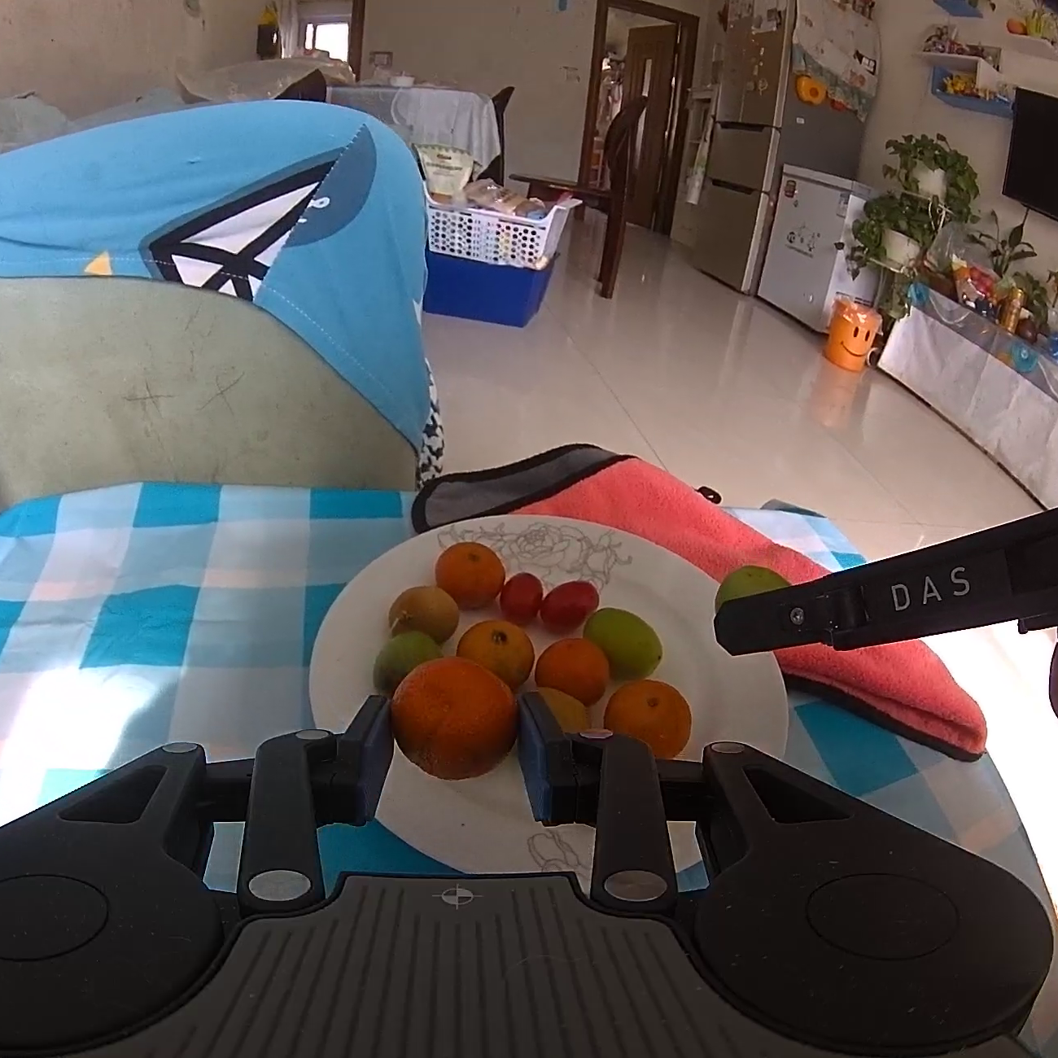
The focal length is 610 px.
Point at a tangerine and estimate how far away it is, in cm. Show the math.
Position in the image: (469, 570)
Endpoints: (446, 549), (496, 597)
Span in the image = sqrt((496 - 446)**2 + (597 - 549)**2) = 69 px
True span ~ 3.1 cm
Distance = focal length * true span / span in the image = 610 * 3.1 / 69 = 27.4 cm
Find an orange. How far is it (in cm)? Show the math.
Position in the image: (451, 710)
Endpoints: (419, 767), (488, 670)
Span in the image = sqrt((488 - 419)**2 + (767 - 670)**2) = 119 px
True span ~ 2.7 cm
Distance = focal length * true span / span in the image = 610 * 2.7 / 119 = 13.8 cm
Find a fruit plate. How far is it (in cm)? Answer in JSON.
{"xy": [474, 824], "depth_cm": 19.3}
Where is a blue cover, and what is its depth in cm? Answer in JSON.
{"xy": [288, 207], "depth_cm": 26.9}
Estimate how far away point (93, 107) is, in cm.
72.3
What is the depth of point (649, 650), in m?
0.241
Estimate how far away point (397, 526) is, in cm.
35.2
